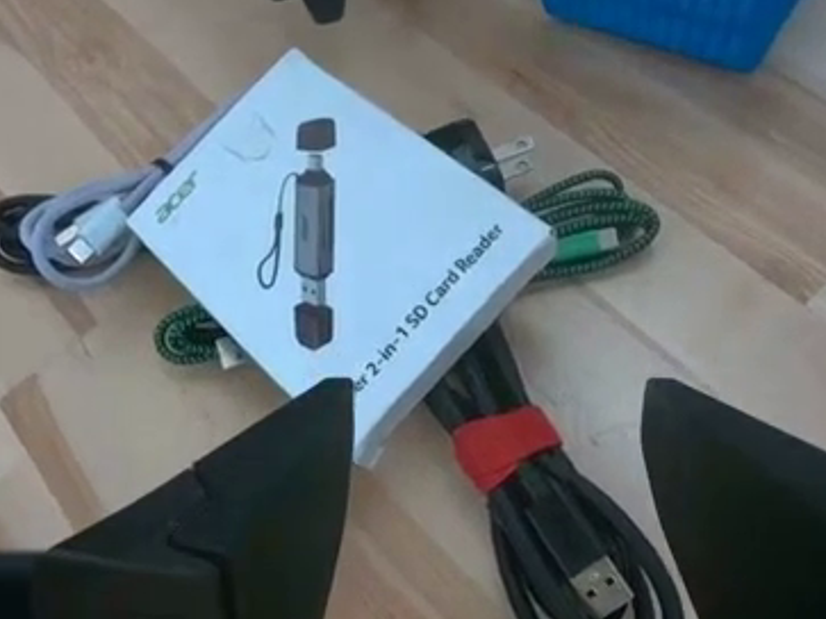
fingertip distance (the white acer card-reader box at column 326, row 253): 4.8 in
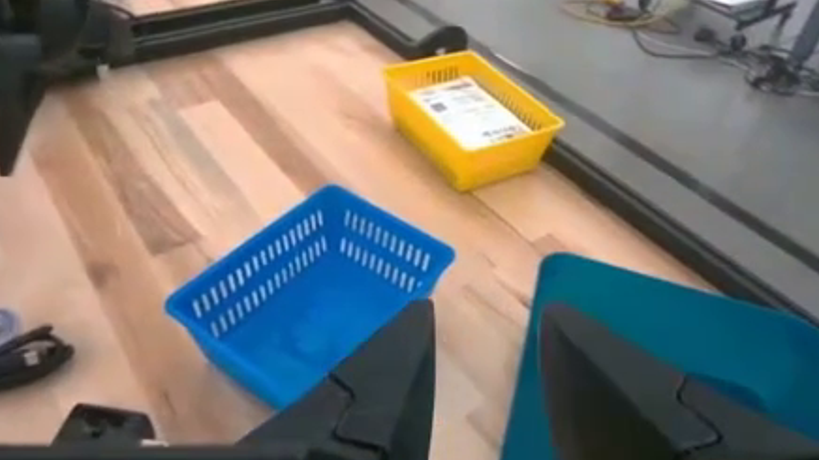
fingertip distance (the teal bin at column 710, row 367): 14.9 in
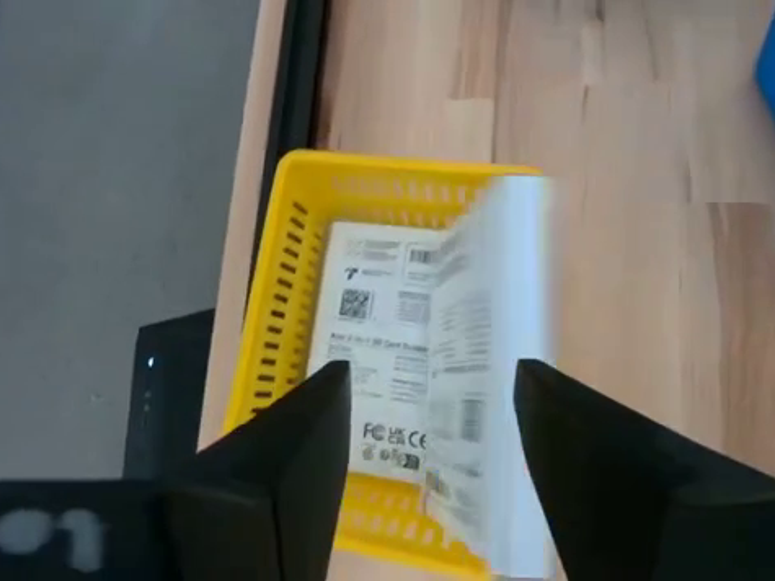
fingertip distance (the white printed packet at column 501, row 322): 3.7 in
